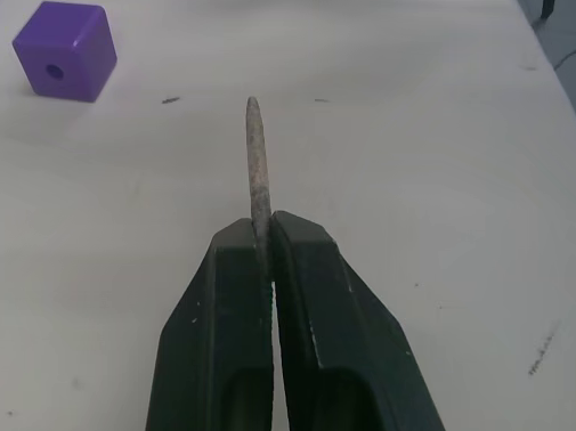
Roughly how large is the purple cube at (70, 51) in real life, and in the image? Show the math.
Real size: about 4.2 cm
Edge pixels: (13, 47), (116, 55)
Size in the image = sqrt((116 - 13)^2 + (55 - 47)^2) = 103 px
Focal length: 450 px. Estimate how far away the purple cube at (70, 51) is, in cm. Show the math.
Depth = focal length * real size / size in the image = 450 * 4.2 / 103 = 18.3 cm
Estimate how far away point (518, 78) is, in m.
0.194
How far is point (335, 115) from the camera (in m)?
0.180
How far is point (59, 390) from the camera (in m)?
0.120
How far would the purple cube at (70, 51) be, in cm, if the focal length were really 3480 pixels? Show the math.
Depth = focal length * real size / size in the image = 3480 * 4.2 / 103 = 141.9 cm
